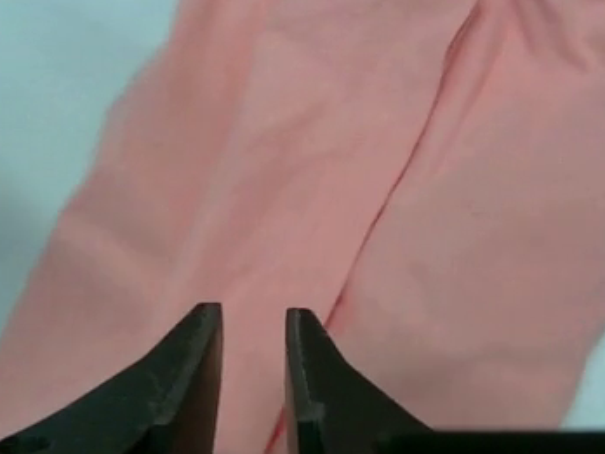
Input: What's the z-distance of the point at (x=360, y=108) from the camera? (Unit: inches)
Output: I'd say 10.2 inches.
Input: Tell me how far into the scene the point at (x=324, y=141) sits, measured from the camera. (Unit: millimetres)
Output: Approximately 262 millimetres.
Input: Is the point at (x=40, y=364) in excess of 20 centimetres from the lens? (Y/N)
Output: Y
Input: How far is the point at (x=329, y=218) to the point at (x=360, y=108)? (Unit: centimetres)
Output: About 4.4 centimetres, straight-line.
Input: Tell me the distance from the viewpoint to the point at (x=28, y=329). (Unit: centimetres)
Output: Estimated at 29.0 centimetres.
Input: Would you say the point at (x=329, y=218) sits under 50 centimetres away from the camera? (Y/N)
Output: Y
